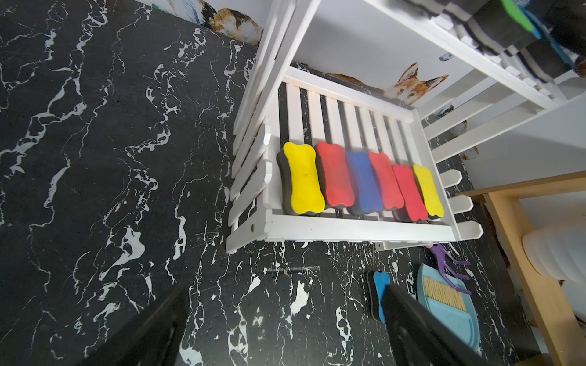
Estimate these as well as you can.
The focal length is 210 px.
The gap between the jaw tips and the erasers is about 16.8 centimetres.
